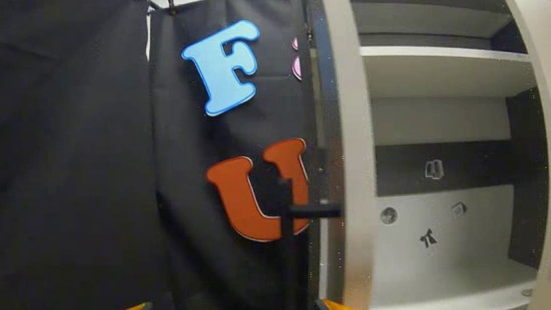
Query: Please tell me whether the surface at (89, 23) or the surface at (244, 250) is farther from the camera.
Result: Of the surface at (89, 23) and the surface at (244, 250), the more remote from the camera is the surface at (244, 250).
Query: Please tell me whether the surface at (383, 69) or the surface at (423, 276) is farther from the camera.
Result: Of the surface at (383, 69) and the surface at (423, 276), the more remote from the camera is the surface at (423, 276).
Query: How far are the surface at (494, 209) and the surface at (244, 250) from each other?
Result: Between the surface at (494, 209) and the surface at (244, 250), the distance is 77.2 centimeters.
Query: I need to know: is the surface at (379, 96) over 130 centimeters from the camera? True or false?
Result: False.
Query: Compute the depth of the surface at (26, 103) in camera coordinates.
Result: The range from the camera to the surface at (26, 103) is 54.0 centimeters.
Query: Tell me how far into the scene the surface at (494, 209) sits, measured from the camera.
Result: The depth at the surface at (494, 209) is 59.9 centimeters.
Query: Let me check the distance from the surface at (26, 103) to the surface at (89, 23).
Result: The Euclidean distance from the surface at (26, 103) to the surface at (89, 23) measures 35.4 centimeters.
